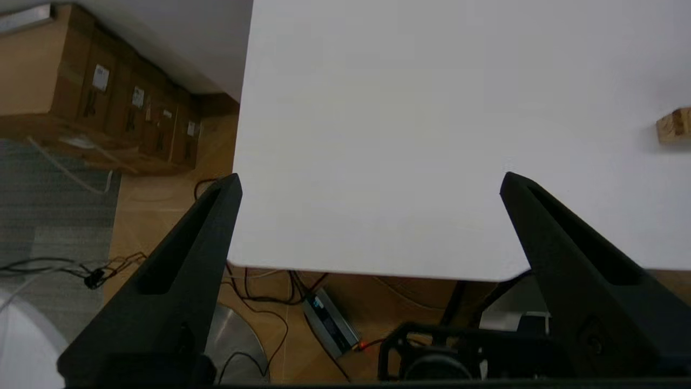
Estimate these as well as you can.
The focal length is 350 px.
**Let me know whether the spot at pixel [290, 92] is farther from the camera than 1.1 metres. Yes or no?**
No

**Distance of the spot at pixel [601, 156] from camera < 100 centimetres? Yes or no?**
Yes

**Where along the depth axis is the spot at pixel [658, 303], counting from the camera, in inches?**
I'd say 2.8 inches.

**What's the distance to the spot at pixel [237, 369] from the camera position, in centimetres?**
Looks like 124.0 centimetres.

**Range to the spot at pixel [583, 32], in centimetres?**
I'd estimate 46.9 centimetres.

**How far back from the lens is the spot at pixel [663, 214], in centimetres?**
About 41.1 centimetres from the camera.

